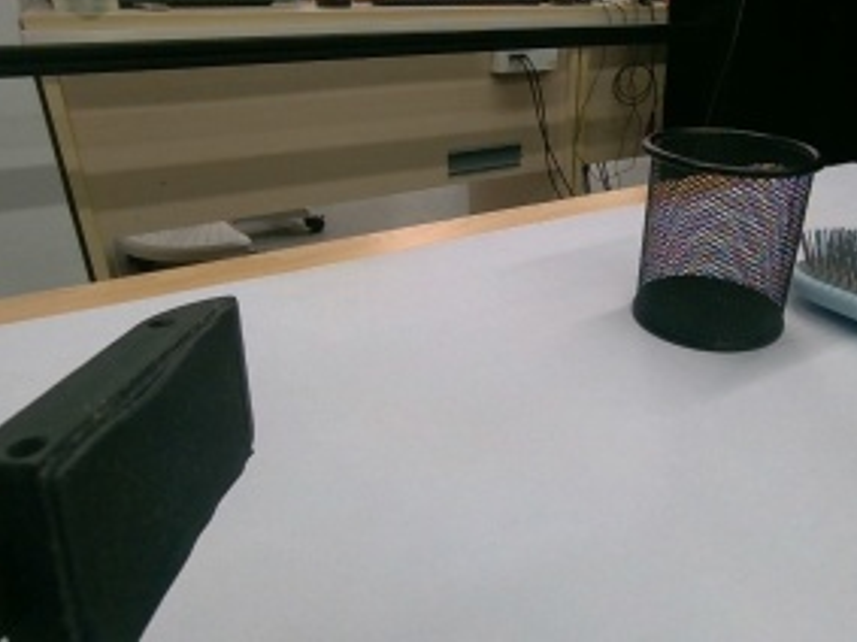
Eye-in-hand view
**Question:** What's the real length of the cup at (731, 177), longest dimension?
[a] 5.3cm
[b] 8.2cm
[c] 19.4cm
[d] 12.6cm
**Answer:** [d]

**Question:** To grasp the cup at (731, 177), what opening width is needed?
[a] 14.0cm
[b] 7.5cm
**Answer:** [b]

